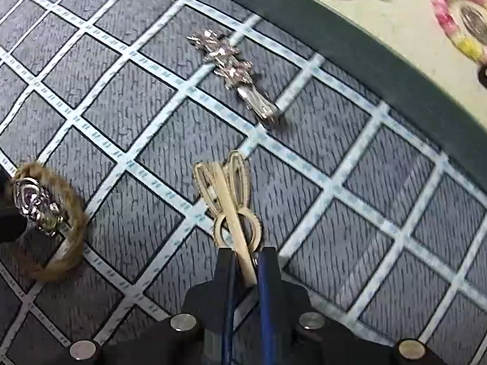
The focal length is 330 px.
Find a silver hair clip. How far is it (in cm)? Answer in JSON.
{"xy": [218, 51], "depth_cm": 14.2}
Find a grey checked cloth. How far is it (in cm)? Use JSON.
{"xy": [44, 44], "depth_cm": 15.2}
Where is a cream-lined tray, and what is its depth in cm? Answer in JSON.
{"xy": [391, 36], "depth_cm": 14.5}
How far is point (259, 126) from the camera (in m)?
0.138
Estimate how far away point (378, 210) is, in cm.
13.0
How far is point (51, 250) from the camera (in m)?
0.127
